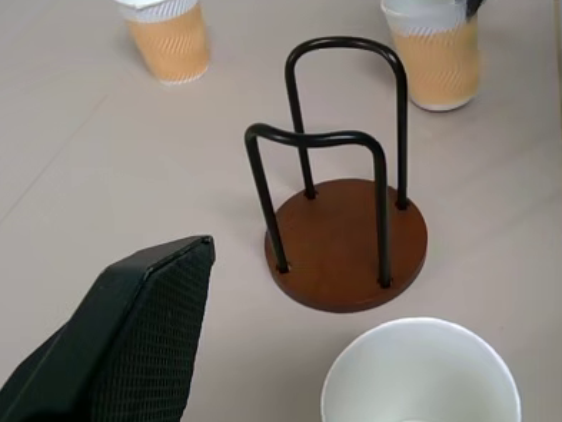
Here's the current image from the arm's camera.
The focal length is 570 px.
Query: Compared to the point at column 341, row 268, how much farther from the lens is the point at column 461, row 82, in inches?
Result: Roughly 2.8 inches.
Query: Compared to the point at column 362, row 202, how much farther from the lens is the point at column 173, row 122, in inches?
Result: Roughly 4.1 inches.
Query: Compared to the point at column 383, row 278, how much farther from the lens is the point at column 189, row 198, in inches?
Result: Roughly 3.8 inches.
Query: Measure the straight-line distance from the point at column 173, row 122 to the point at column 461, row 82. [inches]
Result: It's about 9.2 inches.
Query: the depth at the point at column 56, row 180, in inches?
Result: About 18.0 inches.
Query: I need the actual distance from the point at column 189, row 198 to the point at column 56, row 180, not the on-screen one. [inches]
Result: 4.6 inches
